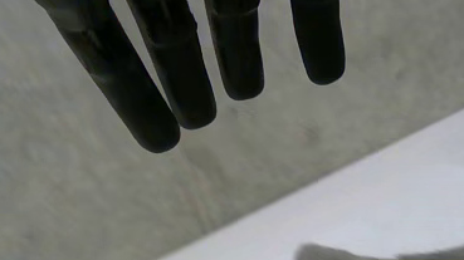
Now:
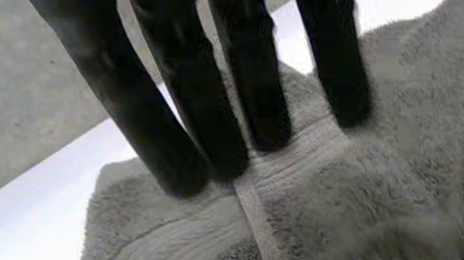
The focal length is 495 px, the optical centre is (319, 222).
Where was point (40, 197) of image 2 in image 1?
out of view
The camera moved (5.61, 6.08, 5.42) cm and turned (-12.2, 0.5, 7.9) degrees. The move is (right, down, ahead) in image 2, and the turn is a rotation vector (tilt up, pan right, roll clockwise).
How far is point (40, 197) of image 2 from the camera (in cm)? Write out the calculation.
Match in image 1: out of view, so can't triangulate
Depth by eye ≈ 49.8 cm
